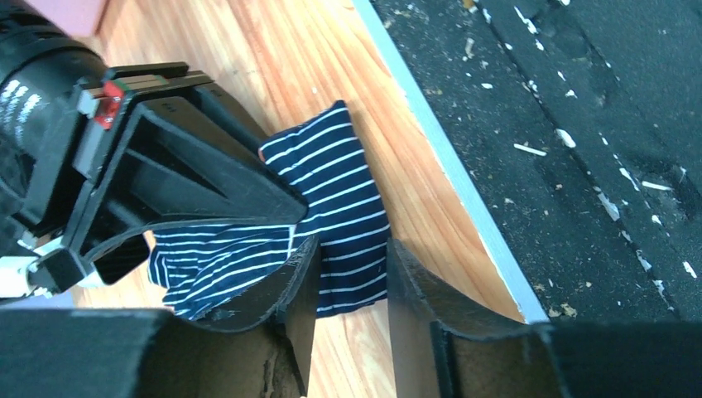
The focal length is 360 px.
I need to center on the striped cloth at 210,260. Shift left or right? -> left
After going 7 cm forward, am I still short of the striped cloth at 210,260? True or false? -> false
